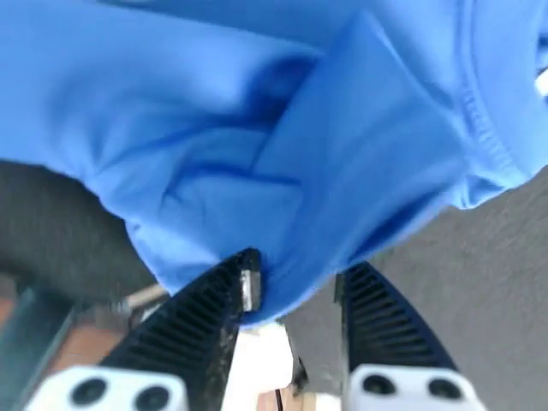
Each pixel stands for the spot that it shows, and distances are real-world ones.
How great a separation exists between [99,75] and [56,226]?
0.347ft

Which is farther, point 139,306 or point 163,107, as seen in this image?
point 139,306

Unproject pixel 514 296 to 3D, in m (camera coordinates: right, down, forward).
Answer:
(0.126, 0.050, 0.212)

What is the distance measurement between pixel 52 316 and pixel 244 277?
0.23 metres

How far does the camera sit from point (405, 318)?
94 millimetres

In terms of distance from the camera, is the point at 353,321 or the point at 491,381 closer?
the point at 353,321

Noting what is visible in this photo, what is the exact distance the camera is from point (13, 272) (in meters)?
0.25

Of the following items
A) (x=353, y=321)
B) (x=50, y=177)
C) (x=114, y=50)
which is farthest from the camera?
(x=50, y=177)

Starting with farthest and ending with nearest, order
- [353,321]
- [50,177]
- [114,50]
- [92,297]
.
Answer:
[92,297]
[50,177]
[114,50]
[353,321]

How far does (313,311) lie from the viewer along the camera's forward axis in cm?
23.3

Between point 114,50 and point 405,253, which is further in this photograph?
point 405,253

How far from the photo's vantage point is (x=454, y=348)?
25.3 centimetres

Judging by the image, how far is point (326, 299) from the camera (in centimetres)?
22.4

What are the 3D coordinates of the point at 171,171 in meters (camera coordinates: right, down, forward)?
(-0.046, -0.014, 0.161)

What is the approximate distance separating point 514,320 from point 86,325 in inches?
11.24

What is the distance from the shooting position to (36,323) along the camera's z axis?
27.0 centimetres

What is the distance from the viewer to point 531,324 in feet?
0.74

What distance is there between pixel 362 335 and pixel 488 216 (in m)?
0.12

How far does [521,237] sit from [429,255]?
0.04 meters

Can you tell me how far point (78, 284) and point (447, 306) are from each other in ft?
0.75

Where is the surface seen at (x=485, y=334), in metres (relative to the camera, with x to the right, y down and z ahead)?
(0.124, 0.079, 0.238)

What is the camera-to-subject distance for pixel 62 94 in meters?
0.15

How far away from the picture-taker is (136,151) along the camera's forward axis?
16.2cm
